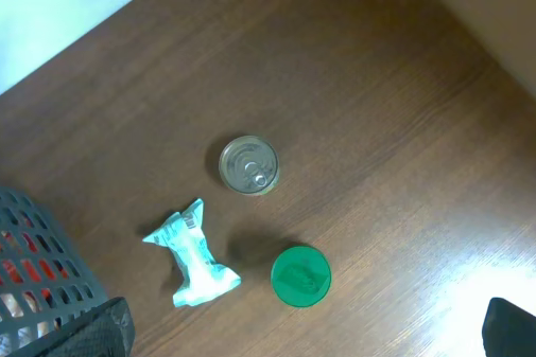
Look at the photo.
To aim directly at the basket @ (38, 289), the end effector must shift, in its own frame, down.
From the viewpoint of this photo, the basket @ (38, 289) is 0.329 metres away.
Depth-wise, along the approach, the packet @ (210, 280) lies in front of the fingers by 0.257 metres.
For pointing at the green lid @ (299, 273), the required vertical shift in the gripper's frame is down.
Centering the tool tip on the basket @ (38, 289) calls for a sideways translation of 0.263 metres left.
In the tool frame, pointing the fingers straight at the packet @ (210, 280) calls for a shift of 0.121 metres left and 0.199 metres down.
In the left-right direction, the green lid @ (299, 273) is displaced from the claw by 0.012 metres left.
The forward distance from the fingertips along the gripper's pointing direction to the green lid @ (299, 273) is 0.228 metres.
